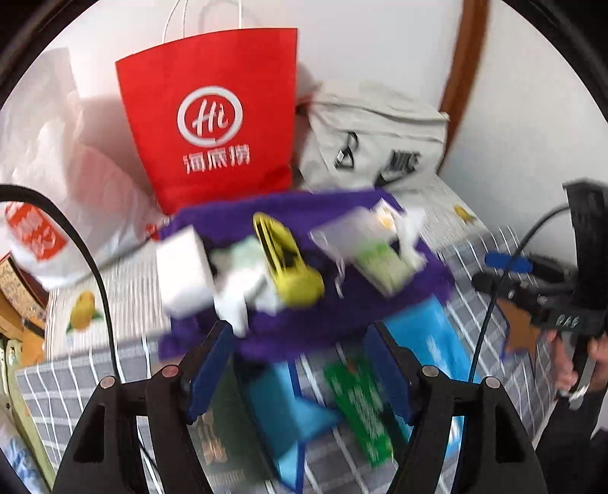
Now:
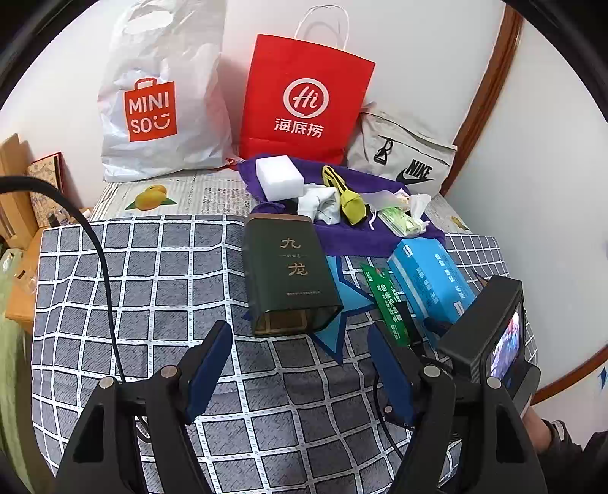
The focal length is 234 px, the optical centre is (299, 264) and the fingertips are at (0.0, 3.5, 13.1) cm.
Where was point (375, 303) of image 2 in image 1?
[345, 419]
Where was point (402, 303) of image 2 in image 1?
[383, 406]
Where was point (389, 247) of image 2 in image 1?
[367, 317]
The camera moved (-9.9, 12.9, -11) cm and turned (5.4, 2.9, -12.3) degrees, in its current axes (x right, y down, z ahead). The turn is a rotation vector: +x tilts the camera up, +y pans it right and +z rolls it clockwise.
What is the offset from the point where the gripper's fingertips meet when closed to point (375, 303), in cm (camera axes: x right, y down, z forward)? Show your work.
Match in image 1: (345, 419)
Lens distortion: too large to triangulate
Depth by eye ≈ 29.6 cm
Right of the camera ≈ 10.0 cm
Down from the camera ≈ 5.2 cm
From the fingertips = (right, down, depth) − fingertips = (10.0, 5.2, 29.6) − (0.0, 3.5, 13.1) = (10.0, 1.7, 16.5) cm
If I closed now, would that point be between the fingertips? no
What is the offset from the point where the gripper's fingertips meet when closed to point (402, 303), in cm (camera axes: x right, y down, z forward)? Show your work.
Match in image 1: (383, 406)
Lens distortion: too large to triangulate
Depth by eye ≈ 29.7 cm
Right of the camera ≈ 14.1 cm
Down from the camera ≈ 5.4 cm
From the fingertips = (right, down, depth) − fingertips = (14.1, 5.4, 29.7) − (0.0, 3.5, 13.1) = (14.1, 1.9, 16.6) cm
If I closed now, would that point be between the fingertips? no
